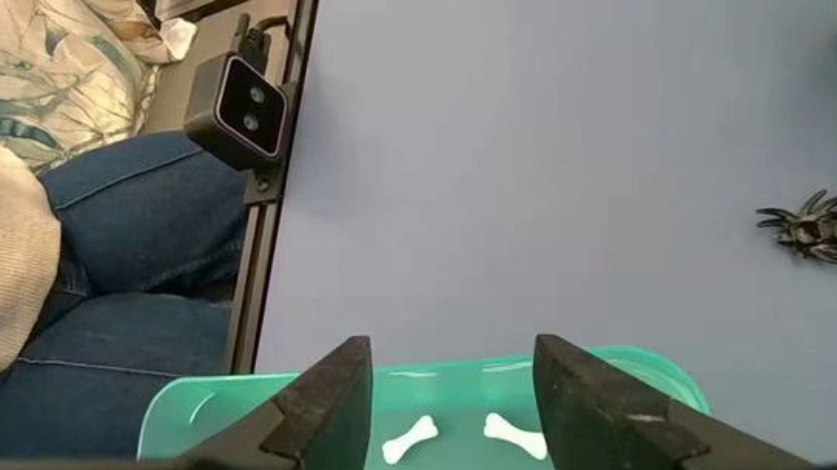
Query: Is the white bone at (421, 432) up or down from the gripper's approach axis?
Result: To aim directly at the white bone at (421, 432), the end effector must shift, in its own frame, down.
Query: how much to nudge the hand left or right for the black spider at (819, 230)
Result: For the black spider at (819, 230): 12.9 centimetres to the right.
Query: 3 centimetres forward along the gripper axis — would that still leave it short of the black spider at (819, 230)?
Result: yes
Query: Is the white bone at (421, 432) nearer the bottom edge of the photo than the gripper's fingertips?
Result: Yes.
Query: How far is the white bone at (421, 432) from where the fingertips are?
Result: About 11.1 centimetres.
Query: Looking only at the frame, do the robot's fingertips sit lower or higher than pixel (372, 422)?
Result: The robot's fingertips are higher in the frame.
